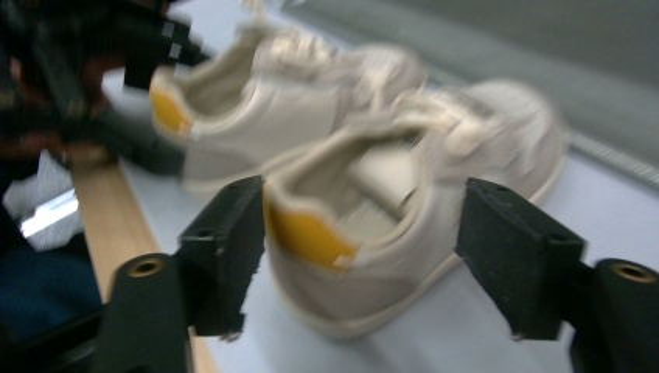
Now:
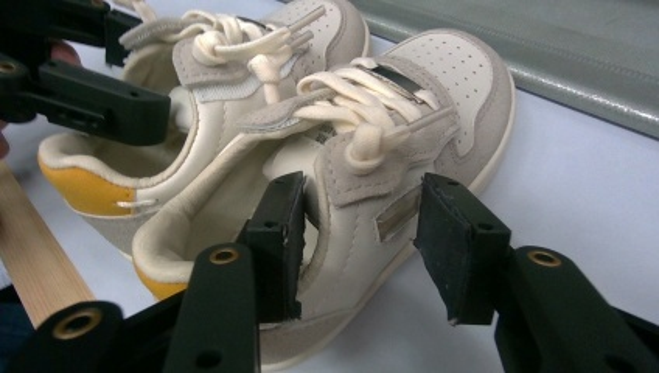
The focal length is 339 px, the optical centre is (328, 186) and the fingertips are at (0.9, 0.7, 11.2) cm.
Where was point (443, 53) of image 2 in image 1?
[508, 96]
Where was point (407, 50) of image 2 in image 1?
[478, 90]
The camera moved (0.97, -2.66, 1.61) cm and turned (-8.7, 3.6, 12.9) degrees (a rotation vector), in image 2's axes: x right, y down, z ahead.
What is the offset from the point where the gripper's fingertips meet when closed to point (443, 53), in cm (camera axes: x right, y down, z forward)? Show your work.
Same point in image 1: (508, 96)
Lens distortion: small
With the camera's turn undone = (508, 96) rotated by (8.7, -3.6, -12.9) degrees = (461, 4)
Disparity in y = 4 - 53 = -49 px
Pixels from centre = 4 - 186 = -182 px
Depth = (focal length * move down - pixels from centre * move ahead) / disparity = (339 * (-2.66) - (-182) * 1.61) / (-49) = (-901.74 - (-293.02)) / (-49) = -608.72 / (-49) = 12.4 cm
Right of the camera = (x - centre x) * depth / focal length = (443 - 328) * 12.4 / 339 = 4.2 cm
Down from the camera = (y - centre y) * depth / focal length = (53 - 186) * 12.4 / 339 = -4.9 cm
Offset = (right, down, depth) - fingertips = (4.2, -4.9, 12.4) - (0.9, 0.7, 11.2) = (3.3, -5.6, 1.2) cm
Would the fingertips close on that exact spot? no
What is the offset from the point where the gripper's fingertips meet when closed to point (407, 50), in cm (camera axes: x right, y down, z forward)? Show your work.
Same point in image 1: (478, 90)
Lens distortion: small
With the camera's turn undone = (478, 90) rotated by (8.7, -3.6, -12.9) degrees = (430, 4)
Disparity in y = 4 - 50 = -46 px
Pixels from centre = 4 - 186 = -182 px
Depth = (focal length * move down - pixels from centre * move ahead) / disparity = (339 * (-2.66) - (-182) * 1.61) / (-46) = (-901.74 - (-293.02)) / (-46) = -608.72 / (-46) = 13.2 cm
Right of the camera = (x - centre x) * depth / focal length = (407 - 328) * 13.2 / 339 = 3.1 cm
Down from the camera = (y - centre y) * depth / focal length = (50 - 186) * 13.2 / 339 = -5.3 cm
Offset = (right, down, depth) - fingertips = (3.1, -5.3, 13.2) - (0.9, 0.7, 11.2) = (2.2, -6.0, 2.0) cm
Would the fingertips close on that exact spot? no
